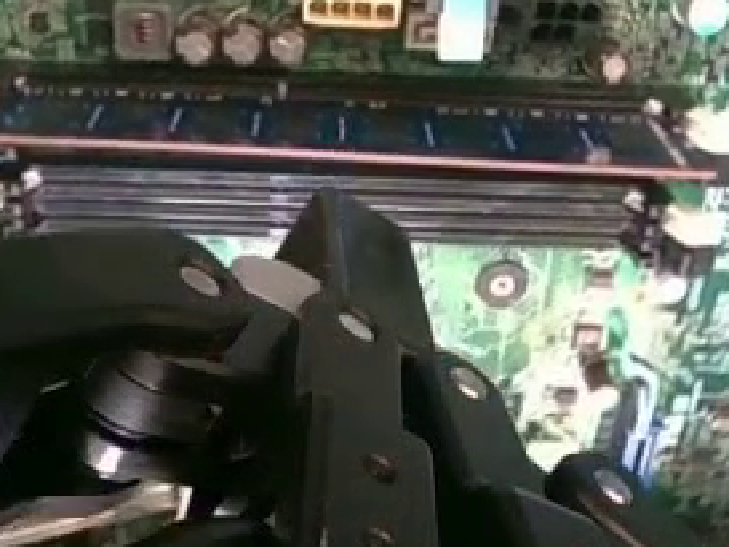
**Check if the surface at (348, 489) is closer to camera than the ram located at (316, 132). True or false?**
true

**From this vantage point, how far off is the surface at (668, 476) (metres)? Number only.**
0.275

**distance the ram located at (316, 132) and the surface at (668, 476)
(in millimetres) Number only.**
142

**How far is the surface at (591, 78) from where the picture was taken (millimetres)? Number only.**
220

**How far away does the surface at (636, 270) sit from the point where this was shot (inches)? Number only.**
9.6

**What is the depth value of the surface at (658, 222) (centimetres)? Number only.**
22.3

